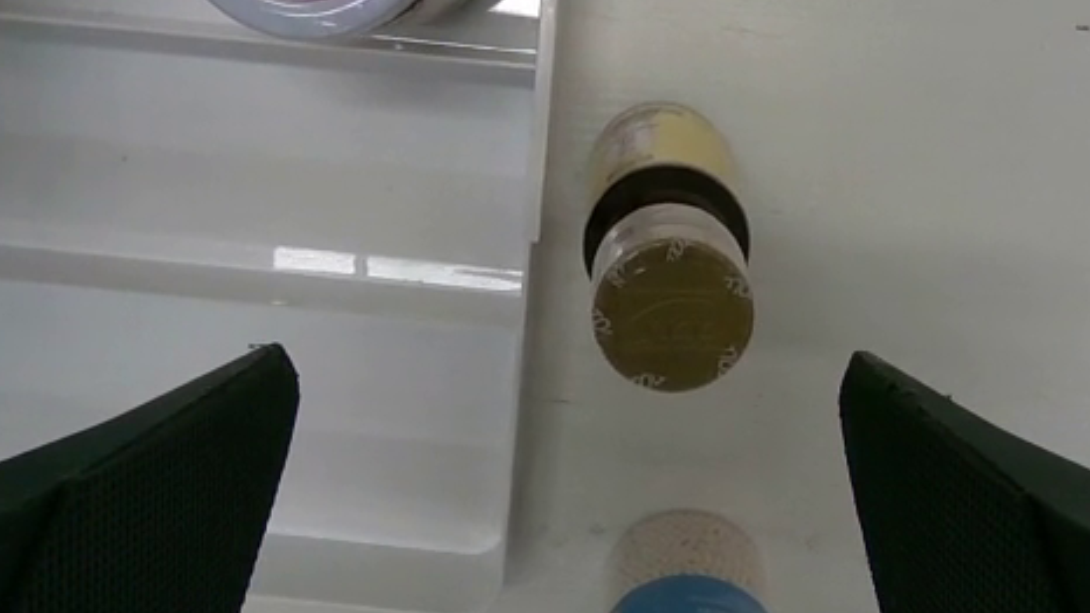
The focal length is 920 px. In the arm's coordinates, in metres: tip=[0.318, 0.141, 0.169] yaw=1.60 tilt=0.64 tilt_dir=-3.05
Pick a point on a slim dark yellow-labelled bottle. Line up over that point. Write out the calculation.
Slim dark yellow-labelled bottle: at (665, 279)
Going straight down, the gripper lands at: (607, 201)
Offset right in the image: about 0.016 m
Offset up in the image: about 0.012 m (measured parallel to the ground, though from here the point appears below the landing spot)
Image right, in the arm's axes = (cos(yaw), sin(yaw)) = (cos(1.60), sin(1.60)) = (-0.029, 1.000)
Image up, in the arm's axes = (-sin(yaw), cos(yaw)) = (-1.000, -0.029)
Move = offset right * image right + offset up * image up = 0.016 * (-0.029, 1.000) + 0.012 * (-1.000, -0.029) = (-0.012, 0.016) m
New position = tip + move = (0.318, 0.141) + (-0.012, 0.016) = (0.306, 0.157) m
Length of the move = sqrt((-0.012)^2 + 0.016^2) = 0.02000 m
Lined up to begin with (within 0.02 m)? 0.02000 >= 0.02, so no
